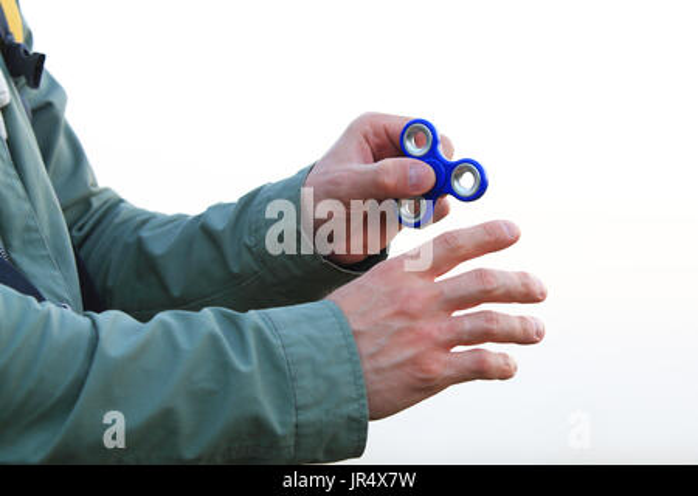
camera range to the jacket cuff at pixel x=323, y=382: 107 centimeters
